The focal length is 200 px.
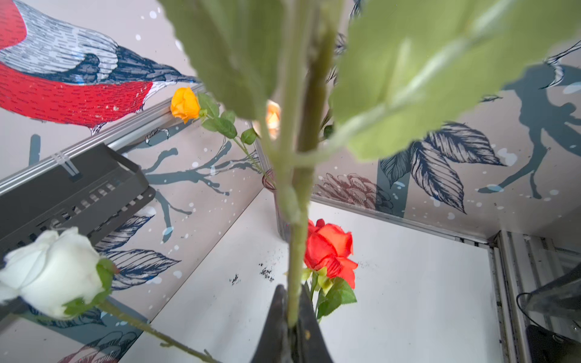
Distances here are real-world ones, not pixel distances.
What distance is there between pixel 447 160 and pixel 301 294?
54.9cm

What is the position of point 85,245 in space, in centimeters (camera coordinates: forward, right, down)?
(15.7, -15.7, 5.0)

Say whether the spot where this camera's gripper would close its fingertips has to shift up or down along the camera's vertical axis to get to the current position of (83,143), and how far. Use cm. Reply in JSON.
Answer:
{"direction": "up", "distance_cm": 10.6}

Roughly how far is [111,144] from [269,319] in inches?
18.60

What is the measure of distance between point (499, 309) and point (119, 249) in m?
0.842

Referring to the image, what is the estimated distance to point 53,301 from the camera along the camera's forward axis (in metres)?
0.134

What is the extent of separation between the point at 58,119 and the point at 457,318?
0.844 meters

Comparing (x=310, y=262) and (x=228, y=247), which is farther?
(x=228, y=247)

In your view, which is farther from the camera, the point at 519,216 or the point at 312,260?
the point at 519,216

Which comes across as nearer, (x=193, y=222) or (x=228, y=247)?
(x=193, y=222)

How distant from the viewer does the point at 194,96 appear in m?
0.463

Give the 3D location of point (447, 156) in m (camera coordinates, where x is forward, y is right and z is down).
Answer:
(0.475, 0.369, -0.045)

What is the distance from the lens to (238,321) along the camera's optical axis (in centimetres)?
49.4

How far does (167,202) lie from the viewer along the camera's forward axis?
1.813 ft

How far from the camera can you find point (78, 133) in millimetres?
390

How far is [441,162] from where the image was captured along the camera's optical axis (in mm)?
491

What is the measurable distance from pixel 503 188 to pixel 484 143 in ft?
0.406

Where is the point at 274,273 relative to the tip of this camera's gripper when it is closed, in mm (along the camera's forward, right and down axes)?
(473, -40, 198)

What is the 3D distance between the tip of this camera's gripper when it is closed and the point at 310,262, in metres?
0.131

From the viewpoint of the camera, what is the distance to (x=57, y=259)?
138 mm

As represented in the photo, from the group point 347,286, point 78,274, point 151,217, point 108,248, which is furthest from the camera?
point 151,217

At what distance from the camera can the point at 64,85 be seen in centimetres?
36.5

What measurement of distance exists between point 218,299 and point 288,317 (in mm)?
569

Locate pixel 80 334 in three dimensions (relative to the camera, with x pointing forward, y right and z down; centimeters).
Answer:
(43.7, -44.8, 31.6)

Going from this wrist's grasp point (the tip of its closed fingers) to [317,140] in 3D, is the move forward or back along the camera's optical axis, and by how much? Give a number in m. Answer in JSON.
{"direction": "back", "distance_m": 0.024}

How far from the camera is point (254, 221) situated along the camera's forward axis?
2.380 feet

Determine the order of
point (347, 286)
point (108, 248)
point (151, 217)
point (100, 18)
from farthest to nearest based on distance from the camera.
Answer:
point (151, 217) > point (108, 248) > point (100, 18) > point (347, 286)
